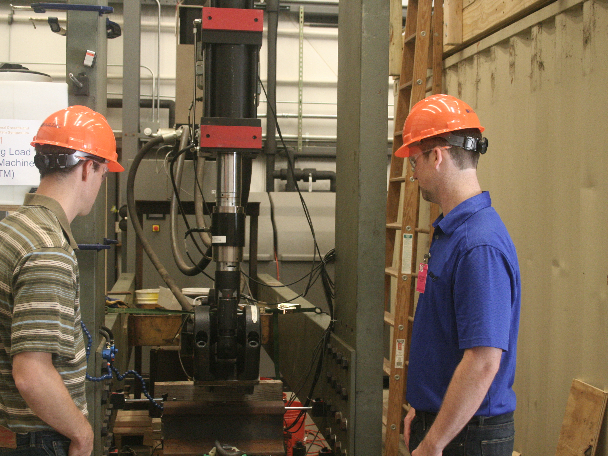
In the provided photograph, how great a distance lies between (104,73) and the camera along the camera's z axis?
197 cm

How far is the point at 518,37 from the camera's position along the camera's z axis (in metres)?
2.55

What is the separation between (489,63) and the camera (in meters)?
2.82

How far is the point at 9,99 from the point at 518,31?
86.8 inches

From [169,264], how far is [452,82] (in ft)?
8.41

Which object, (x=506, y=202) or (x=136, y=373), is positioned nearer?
(x=136, y=373)

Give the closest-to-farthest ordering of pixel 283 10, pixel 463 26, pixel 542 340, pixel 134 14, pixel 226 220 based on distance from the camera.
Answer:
pixel 226 220
pixel 542 340
pixel 463 26
pixel 134 14
pixel 283 10

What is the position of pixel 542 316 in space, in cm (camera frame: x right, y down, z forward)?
(103, 38, 231)

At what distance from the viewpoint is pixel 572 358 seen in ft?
6.96

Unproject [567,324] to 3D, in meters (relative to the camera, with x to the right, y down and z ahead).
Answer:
(1.06, 0.39, 2.15)

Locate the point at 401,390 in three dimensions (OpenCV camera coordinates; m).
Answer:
(0.52, 0.87, 2.86)

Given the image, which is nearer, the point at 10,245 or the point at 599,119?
the point at 10,245

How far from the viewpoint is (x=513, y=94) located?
102 inches

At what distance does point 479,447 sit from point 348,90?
1.31 m

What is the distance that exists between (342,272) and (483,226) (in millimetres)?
892

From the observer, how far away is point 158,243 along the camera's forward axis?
4339 millimetres

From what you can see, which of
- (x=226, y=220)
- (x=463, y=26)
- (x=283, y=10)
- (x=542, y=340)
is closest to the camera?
(x=226, y=220)

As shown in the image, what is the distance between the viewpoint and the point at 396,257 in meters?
3.88

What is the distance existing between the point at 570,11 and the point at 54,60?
5.26m

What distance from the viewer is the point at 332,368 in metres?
2.17

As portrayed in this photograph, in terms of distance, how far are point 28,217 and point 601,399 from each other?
1950mm

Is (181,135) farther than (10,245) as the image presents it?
Yes

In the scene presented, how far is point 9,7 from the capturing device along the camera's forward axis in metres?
5.60
